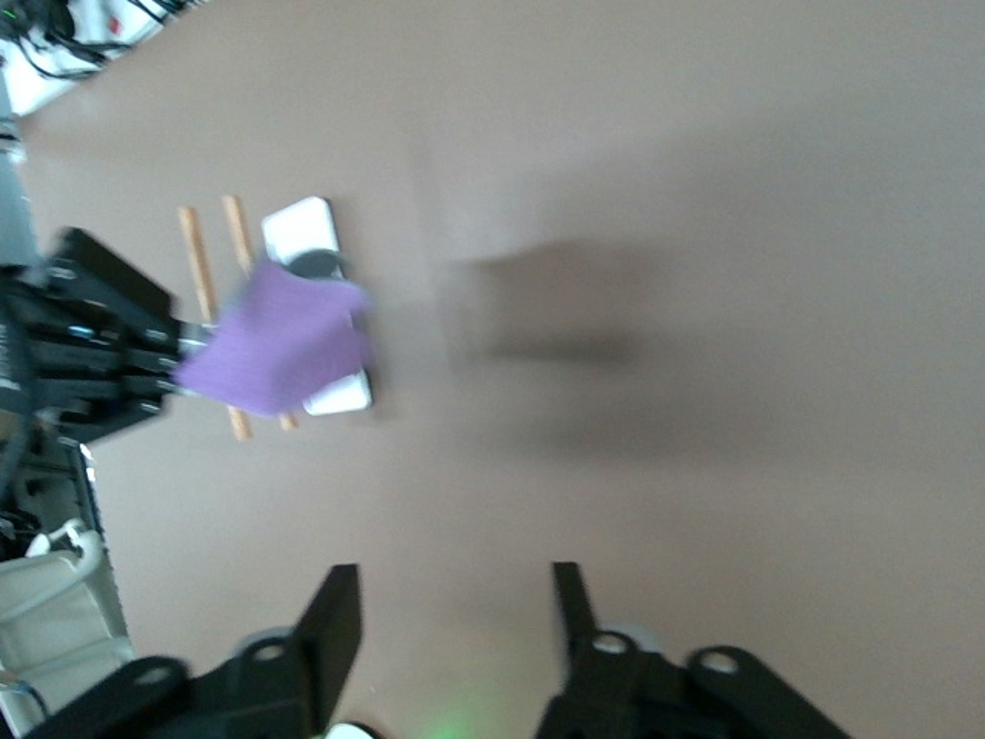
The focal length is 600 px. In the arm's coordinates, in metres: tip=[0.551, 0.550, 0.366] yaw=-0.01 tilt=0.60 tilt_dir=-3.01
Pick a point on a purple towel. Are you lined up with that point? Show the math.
Purple towel: at (288, 339)
Spot straight below the gripper: (738, 371)
Gap right in the picture ≈ -0.210 m
Gap up in the picture ≈ 0.040 m
Picture right, in the arm's axes = (cos(yaw), sin(yaw)) = (cos(-0.01), sin(-0.01)) = (1.000, -0.010)
Picture up, in the arm's axes = (-sin(yaw), cos(yaw)) = (0.010, 1.000)
Move = gap right × picture right + gap up × picture up = -0.210 × (1.000, -0.010) + 0.040 × (0.010, 1.000) = (-0.210, 0.042) m
Goal = tip + move = (0.551, 0.550) + (-0.210, 0.042) = (0.341, 0.592) m
Distance to move = √((-0.210)² + 0.042²) = 0.214 m
Lined up (within 0.02 m)? 0.214 ≥ 0.02, so no
